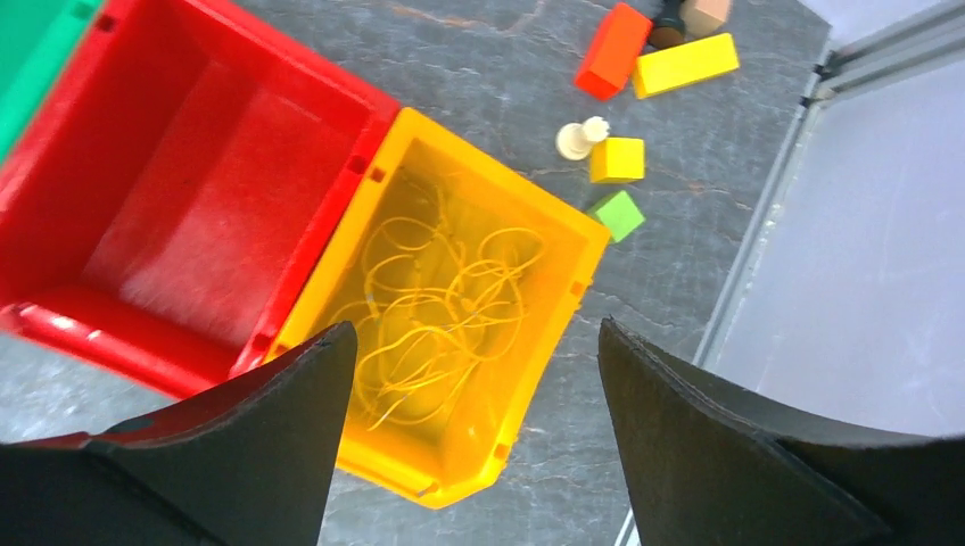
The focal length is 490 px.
**Question:** For my lab report, what is the width of the yellow bin?
**Answer:** 11.7 cm wide.

**Question:** Determine the length of the yellow bin.
**Answer:** It comes to about 17.8 cm.

**Question:** Estimate the camera's range to the yellow bin.
**Answer:** Roughly 23.5 cm.

